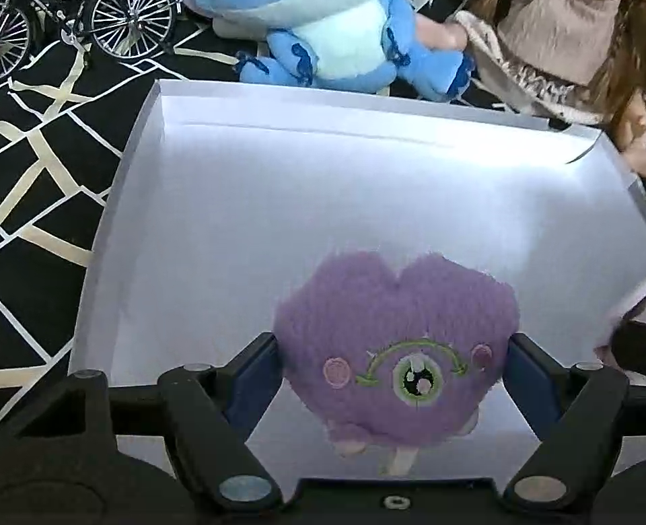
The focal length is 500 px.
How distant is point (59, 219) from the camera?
0.774ft

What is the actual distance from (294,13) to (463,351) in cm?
22.7

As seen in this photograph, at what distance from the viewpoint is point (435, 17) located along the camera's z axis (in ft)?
1.30

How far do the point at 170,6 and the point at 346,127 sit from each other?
0.17 meters

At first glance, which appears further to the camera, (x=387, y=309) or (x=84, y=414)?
(x=387, y=309)

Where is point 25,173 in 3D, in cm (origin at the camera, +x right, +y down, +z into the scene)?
(-17.4, -4.7, 25.1)

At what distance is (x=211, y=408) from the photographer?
0.287 ft

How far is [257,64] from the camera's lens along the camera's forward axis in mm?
304

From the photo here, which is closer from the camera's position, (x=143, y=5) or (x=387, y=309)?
(x=387, y=309)

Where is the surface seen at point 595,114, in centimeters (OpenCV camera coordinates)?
(22.0, -12.0, 35.3)

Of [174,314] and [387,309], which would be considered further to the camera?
[174,314]

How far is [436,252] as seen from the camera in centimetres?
25.7

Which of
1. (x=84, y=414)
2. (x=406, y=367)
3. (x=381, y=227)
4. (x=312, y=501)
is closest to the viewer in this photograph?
(x=312, y=501)

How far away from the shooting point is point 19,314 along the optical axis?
0.20 m

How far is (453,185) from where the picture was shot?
29.0 cm

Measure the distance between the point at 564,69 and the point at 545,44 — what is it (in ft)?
0.09

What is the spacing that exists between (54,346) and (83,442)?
14.6cm

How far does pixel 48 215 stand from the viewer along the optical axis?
237mm

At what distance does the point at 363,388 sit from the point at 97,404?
0.261 ft

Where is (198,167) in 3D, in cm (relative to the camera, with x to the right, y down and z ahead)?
(-6.9, -5.1, 26.8)

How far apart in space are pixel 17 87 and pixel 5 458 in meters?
0.33

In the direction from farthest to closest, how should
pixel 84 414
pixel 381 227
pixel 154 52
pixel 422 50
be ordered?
pixel 154 52
pixel 422 50
pixel 381 227
pixel 84 414

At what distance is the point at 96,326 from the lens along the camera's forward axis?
0.17 m
